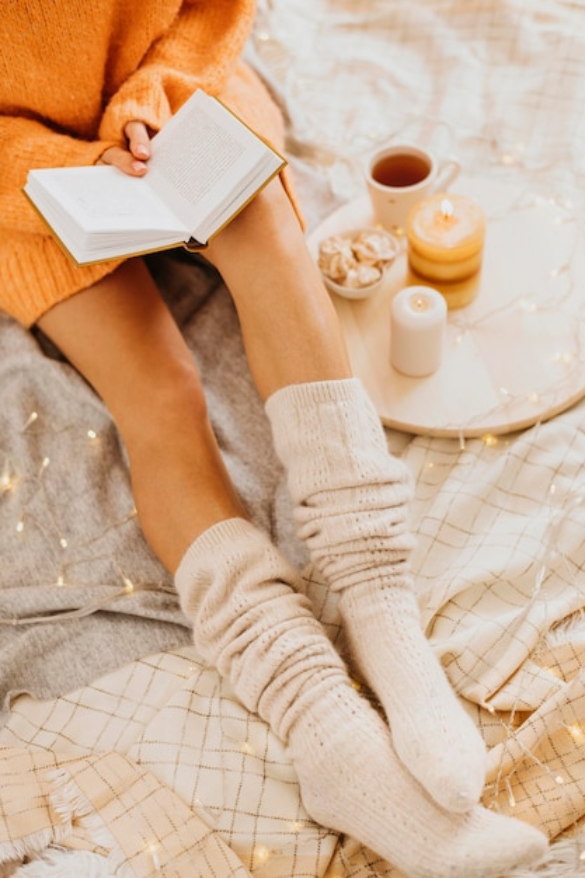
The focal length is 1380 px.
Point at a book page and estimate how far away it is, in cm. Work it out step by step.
Position in the image: (204, 159)
Opposite edges: (173, 209), (232, 114)
Apparent size = sqrt((232 - 173)^2 + (209 - 114)^2) = 112 px
True size: about 11.4 cm
Depth = focal length * true size / apparent size = 1380 * 11.4 / 112 = 140.5 cm
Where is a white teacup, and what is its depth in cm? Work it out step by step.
Position in the image: (404, 180)
Opposite edges: (372, 202), (452, 157)
Apparent size = sqrt((452 - 372)^2 + (202 - 157)^2) = 92 px
True size: about 10.8 cm
Depth = focal length * true size / apparent size = 1380 * 10.8 / 92 = 162.0 cm
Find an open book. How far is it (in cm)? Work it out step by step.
Position in the image: (167, 191)
Opposite edges: (52, 227), (268, 146)
Apparent size = sqrt((268 - 52)^2 + (227 - 146)^2) = 231 px
True size: about 23.3 cm
Depth = focal length * true size / apparent size = 1380 * 23.3 / 231 = 139.2 cm
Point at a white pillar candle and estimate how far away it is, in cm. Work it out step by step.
Position in the image: (417, 330)
Opposite edges: (414, 376), (420, 286)
Apparent size = sqrt((420 - 414)^2 + (376 - 286)^2) = 90 px
True size: about 9.8 cm
Depth = focal length * true size / apparent size = 1380 * 9.8 / 90 = 150.3 cm
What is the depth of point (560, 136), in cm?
180.5
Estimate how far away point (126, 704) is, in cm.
144.1
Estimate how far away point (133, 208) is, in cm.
140.3
